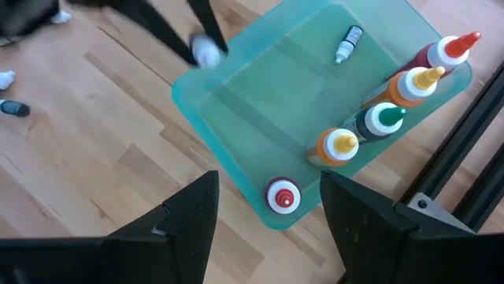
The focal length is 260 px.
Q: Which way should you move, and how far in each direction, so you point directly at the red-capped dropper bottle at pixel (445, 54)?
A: Right: 6.3 in, up: 1.9 in
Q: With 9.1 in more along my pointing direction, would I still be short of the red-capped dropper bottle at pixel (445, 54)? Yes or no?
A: No
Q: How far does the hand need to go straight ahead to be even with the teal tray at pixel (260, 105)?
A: 8.9 in
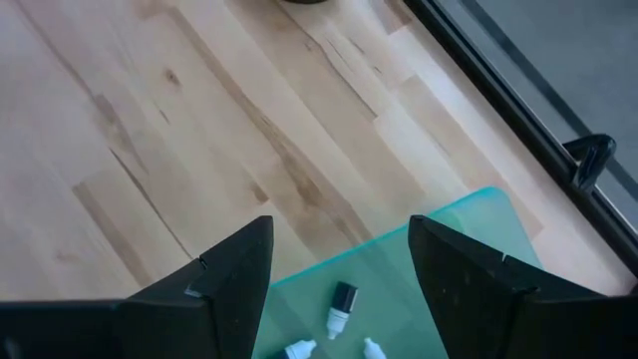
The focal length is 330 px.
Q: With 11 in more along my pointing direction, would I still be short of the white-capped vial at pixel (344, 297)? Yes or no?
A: No
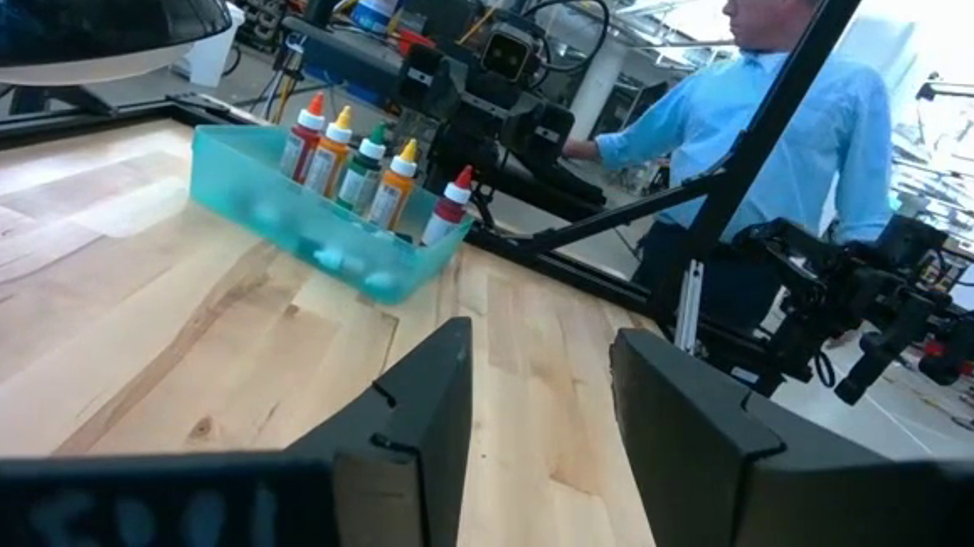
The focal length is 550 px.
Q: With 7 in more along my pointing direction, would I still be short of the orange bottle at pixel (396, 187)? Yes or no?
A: Yes
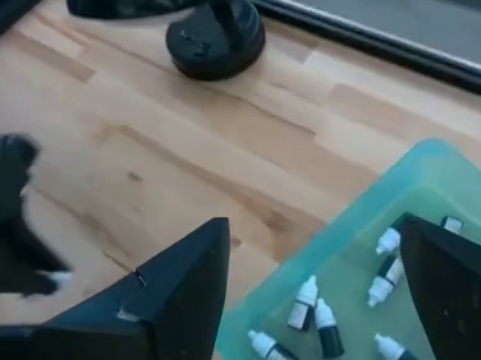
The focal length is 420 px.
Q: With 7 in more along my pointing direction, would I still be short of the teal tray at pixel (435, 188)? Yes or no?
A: Yes
